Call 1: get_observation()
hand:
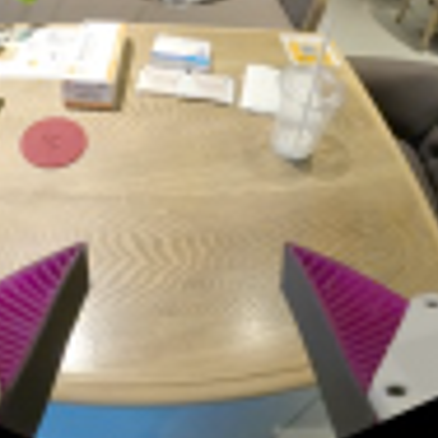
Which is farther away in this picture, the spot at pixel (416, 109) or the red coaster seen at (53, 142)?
Comparing how far the spot at pixel (416, 109) and the red coaster seen at (53, 142) are from the camera, the farther is the spot at pixel (416, 109).
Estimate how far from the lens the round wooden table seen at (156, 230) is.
The camera is separated from the round wooden table seen at (156, 230) by 0.445 m.
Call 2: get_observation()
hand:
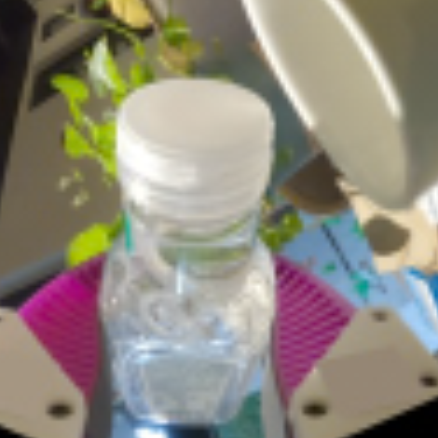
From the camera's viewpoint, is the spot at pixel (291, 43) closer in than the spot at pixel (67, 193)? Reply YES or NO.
YES
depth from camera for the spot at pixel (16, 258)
The camera's distance to the spot at pixel (16, 258) comes out to 2.102 m.
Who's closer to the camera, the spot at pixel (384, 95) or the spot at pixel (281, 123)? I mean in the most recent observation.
Between the spot at pixel (384, 95) and the spot at pixel (281, 123), the one closer to the camera is the spot at pixel (384, 95).
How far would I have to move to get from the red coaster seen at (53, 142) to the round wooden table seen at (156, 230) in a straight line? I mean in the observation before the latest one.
The red coaster seen at (53, 142) and the round wooden table seen at (156, 230) are 0.184 m apart.
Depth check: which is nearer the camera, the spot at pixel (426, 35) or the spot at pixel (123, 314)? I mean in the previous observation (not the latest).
Of the spot at pixel (123, 314) and the spot at pixel (426, 35), the one nearer the lens is the spot at pixel (123, 314).
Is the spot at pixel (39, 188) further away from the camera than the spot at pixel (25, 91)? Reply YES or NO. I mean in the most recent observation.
NO
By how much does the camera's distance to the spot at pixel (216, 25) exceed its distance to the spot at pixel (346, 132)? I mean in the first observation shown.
The spot at pixel (216, 25) sits deeper in the scene than the spot at pixel (346, 132), by 0.501 m.
